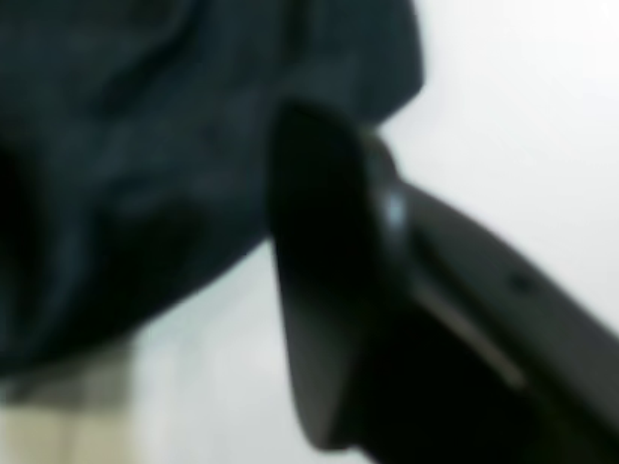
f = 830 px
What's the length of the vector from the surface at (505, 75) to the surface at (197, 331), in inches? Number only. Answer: 2.9
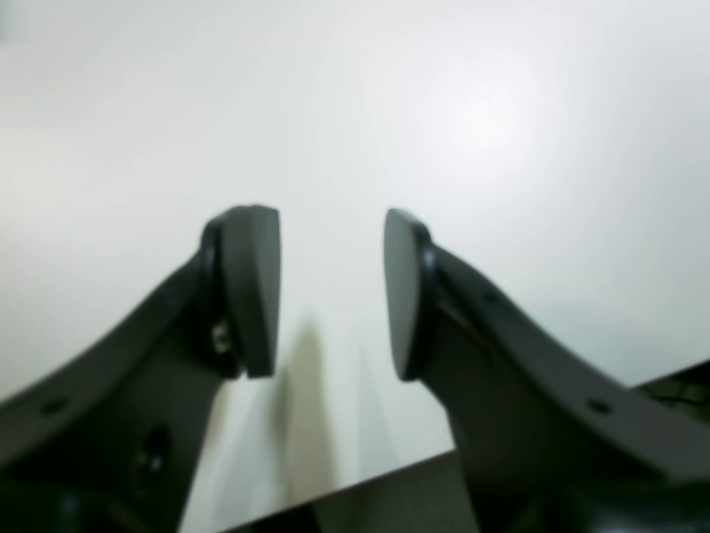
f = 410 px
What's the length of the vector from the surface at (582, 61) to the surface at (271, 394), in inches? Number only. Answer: 7.7
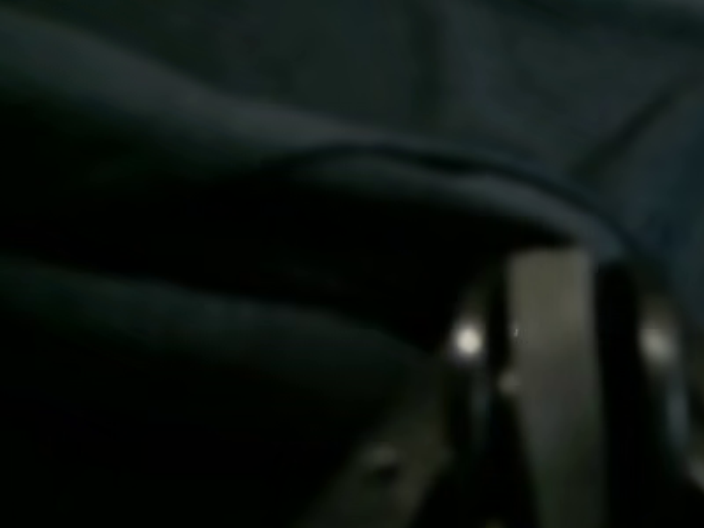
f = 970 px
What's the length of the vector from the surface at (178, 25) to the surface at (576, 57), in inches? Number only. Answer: 3.5
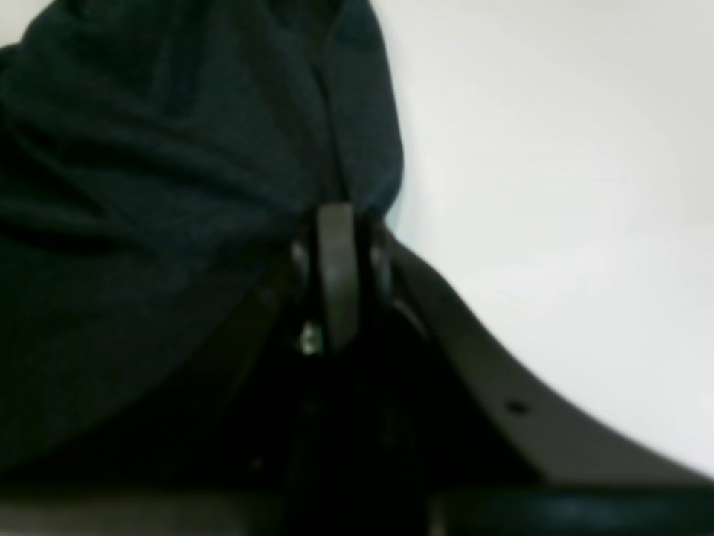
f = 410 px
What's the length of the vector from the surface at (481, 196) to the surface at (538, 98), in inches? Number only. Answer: 1.4
